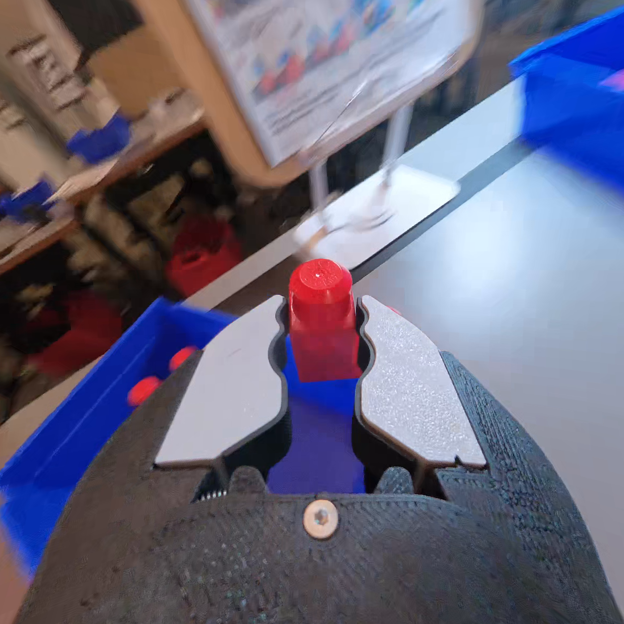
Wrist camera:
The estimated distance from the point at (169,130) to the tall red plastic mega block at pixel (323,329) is 154.3 centimeters.
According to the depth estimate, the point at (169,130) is 131.0 centimeters from the camera.
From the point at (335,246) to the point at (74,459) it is 40.4 centimeters.
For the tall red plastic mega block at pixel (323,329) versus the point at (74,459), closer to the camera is the tall red plastic mega block at pixel (323,329).
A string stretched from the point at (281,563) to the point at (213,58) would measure 35.4 centimeters.
